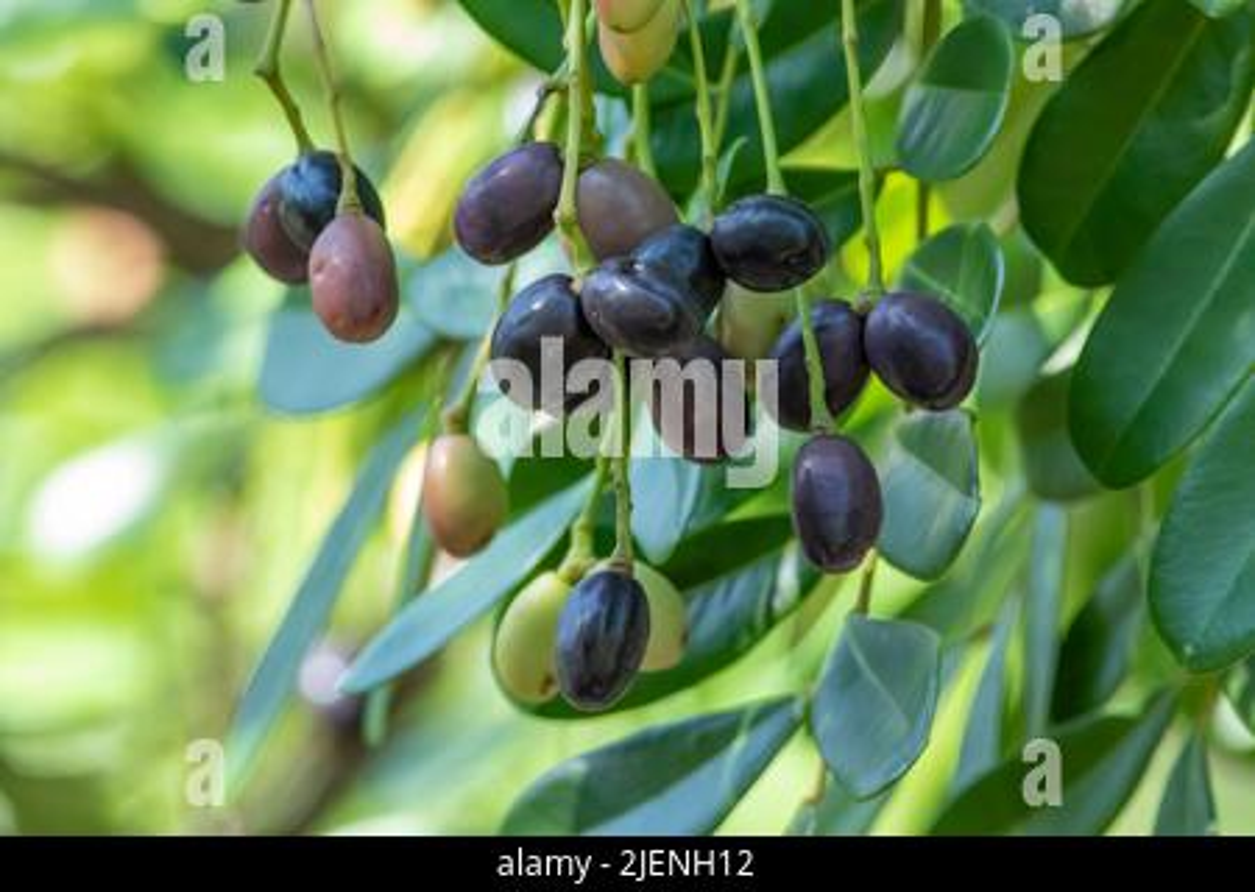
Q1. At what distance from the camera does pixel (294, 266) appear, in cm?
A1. 58.4

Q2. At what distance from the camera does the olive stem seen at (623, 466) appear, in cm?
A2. 54.6

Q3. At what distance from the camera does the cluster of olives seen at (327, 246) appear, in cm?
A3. 55.8

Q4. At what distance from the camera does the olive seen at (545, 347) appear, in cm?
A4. 52.9

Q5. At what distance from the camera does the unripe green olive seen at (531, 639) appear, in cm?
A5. 57.7

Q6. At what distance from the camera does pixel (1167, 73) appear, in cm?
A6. 61.4

